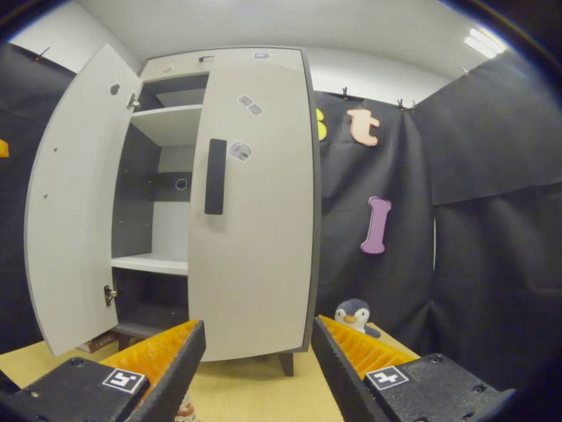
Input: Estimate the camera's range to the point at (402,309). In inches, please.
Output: 38.8 inches from the camera.
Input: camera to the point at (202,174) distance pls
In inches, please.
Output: The depth is 16.5 inches.
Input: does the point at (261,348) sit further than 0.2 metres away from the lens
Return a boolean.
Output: True
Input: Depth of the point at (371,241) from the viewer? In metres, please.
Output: The depth is 1.034 metres.
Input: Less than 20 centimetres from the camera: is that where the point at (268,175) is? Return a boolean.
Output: False
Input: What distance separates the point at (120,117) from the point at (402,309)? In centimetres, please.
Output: Around 147.5 centimetres, point to point.
